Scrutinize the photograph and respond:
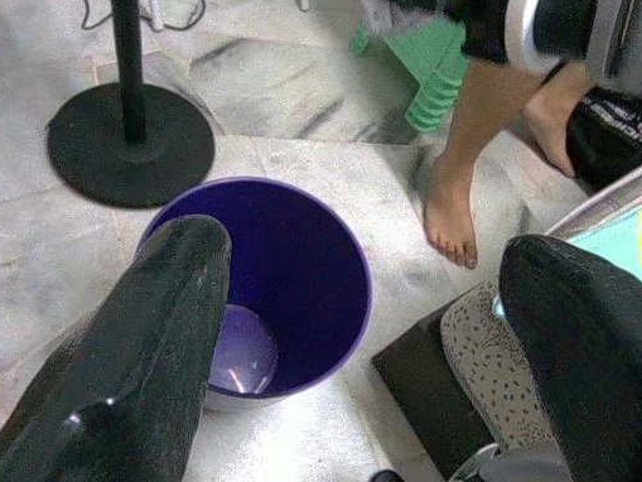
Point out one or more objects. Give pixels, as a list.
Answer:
- bin (303,239)

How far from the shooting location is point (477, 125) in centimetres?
90.2

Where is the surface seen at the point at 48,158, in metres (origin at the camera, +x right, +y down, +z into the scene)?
(-0.460, -0.140, 0.873)

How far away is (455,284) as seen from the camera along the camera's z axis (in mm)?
1006

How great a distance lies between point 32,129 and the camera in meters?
0.888

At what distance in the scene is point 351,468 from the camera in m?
0.790

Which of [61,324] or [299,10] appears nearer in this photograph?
[61,324]

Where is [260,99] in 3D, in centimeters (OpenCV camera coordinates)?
(-12.5, -29.6, 106.5)

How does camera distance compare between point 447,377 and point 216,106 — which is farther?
point 216,106

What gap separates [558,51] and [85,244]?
77.4cm

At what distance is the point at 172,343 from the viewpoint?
6.8cm

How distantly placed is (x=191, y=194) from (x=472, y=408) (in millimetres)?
466

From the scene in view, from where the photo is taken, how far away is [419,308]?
95.4cm

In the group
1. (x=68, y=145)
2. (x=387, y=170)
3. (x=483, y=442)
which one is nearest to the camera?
(x=483, y=442)

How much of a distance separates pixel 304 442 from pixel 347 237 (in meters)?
0.345

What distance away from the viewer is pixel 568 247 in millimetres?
89

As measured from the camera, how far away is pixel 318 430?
0.799 meters

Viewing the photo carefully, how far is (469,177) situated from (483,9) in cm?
79.7
